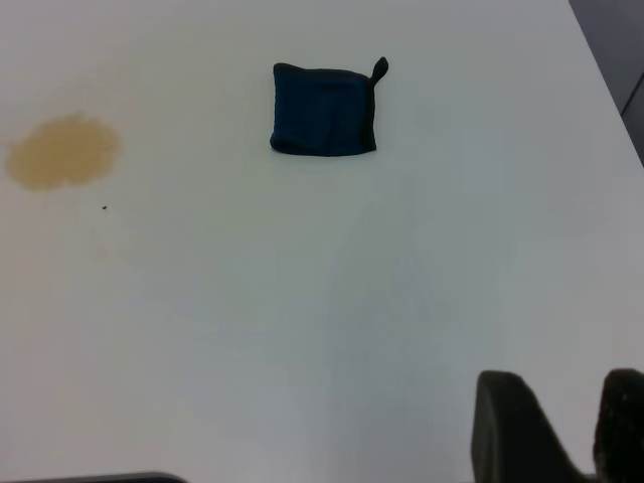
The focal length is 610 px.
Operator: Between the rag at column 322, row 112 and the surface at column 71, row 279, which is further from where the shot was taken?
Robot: The rag at column 322, row 112
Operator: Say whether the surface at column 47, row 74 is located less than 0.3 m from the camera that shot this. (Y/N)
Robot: N
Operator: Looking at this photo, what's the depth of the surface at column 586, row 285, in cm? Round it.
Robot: 53 cm
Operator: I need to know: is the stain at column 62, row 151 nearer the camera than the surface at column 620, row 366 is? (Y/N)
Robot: N
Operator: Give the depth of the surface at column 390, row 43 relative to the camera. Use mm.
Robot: 697 mm
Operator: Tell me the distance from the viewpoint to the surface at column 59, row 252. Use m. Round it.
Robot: 0.55 m
